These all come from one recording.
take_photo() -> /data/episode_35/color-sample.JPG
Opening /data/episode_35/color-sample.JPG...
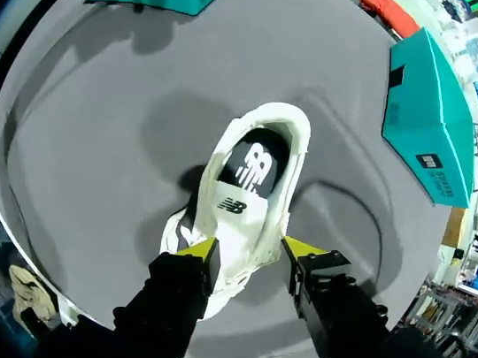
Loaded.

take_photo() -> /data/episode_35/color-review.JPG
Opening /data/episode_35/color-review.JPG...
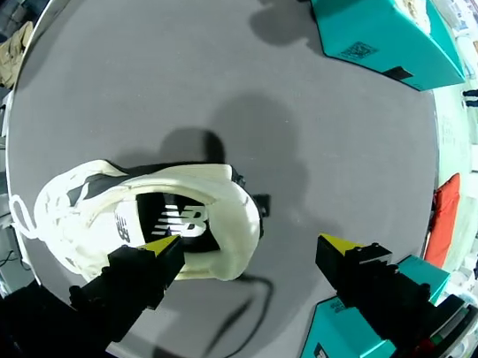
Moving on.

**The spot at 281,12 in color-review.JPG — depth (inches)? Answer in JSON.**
{"result_in": 7.4}

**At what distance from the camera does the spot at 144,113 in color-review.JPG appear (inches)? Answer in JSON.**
{"result_in": 7.4}

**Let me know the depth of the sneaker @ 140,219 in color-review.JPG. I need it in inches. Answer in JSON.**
{"result_in": 5.0}

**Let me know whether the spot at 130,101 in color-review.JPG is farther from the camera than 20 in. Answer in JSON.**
{"result": false}

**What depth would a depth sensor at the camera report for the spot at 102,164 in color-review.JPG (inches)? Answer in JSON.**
{"result_in": 7.0}

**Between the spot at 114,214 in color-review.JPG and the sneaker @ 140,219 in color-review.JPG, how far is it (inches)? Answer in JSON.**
{"result_in": 0.9}

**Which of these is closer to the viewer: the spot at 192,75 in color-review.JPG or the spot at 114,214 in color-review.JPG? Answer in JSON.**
{"result": "spot at 114,214 in color-review.JPG"}

